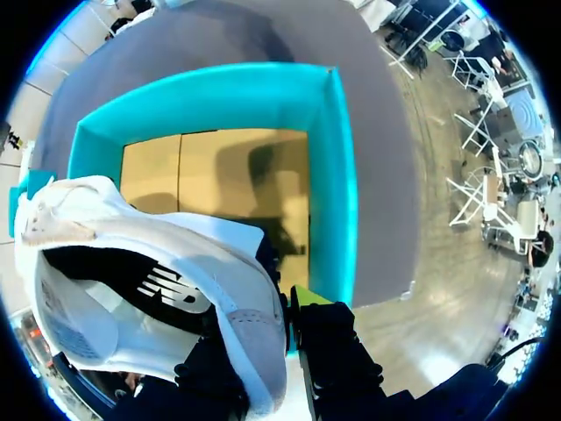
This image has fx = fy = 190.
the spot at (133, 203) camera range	26.0 cm
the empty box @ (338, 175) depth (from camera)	16.3 cm
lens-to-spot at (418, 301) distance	114.8 cm
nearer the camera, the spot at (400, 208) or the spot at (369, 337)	The spot at (400, 208)
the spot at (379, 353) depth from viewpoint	114.2 cm
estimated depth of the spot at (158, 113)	19.0 cm
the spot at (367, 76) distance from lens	28.7 cm
